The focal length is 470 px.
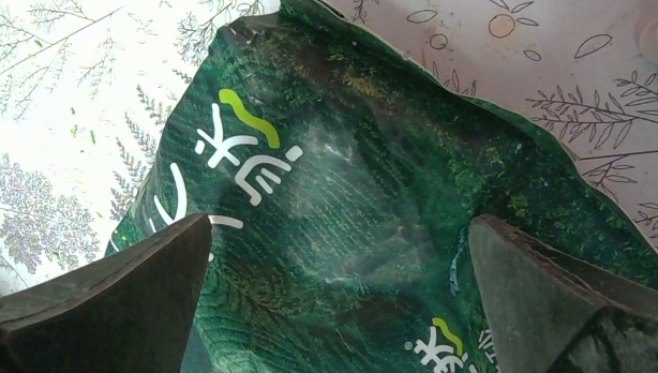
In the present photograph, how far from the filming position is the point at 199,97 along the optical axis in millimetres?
149

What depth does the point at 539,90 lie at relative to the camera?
0.506ft

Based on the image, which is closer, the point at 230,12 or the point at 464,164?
the point at 464,164

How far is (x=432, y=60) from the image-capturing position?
0.169 meters

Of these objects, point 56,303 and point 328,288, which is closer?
point 56,303

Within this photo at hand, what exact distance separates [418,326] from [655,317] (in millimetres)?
97

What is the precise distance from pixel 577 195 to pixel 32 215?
0.342m

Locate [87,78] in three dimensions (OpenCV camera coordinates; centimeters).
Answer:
(-13.8, -6.2, 26.5)

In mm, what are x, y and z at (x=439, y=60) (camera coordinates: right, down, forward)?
(41, -46, 167)

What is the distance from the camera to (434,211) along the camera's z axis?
0.471 ft

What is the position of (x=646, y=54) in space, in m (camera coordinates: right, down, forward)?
(0.097, -0.040, 0.135)

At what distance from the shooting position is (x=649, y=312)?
0.230 feet

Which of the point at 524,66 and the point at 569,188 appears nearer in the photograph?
the point at 569,188

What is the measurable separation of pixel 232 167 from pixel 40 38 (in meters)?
0.205

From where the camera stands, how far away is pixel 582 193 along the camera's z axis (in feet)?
0.429

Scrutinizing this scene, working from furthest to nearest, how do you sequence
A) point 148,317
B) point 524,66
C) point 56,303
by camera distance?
point 524,66 → point 148,317 → point 56,303

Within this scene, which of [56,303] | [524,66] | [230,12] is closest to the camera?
[56,303]

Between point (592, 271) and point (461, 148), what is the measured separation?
0.175ft

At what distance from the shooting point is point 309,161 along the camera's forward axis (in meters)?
0.143

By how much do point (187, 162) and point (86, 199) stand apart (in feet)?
0.560

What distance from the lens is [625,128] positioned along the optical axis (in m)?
0.145

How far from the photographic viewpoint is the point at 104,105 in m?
0.263

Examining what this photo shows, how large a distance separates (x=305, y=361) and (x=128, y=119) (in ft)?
0.565
